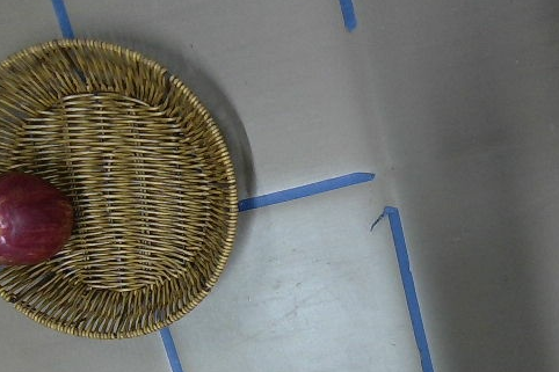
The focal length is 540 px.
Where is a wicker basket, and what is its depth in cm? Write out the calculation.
Location: (85, 114)
Endpoints: (107, 44), (107, 337)
Size in the image = 337 − 44 = 293 px
Real size ≈ 24.4 cm
Distance from the camera = focal length × real size / size in the image = 540 × 24.4 / 293 = 45.0 cm
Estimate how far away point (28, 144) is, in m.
0.469
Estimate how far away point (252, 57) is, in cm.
44.9
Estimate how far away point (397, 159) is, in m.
0.466
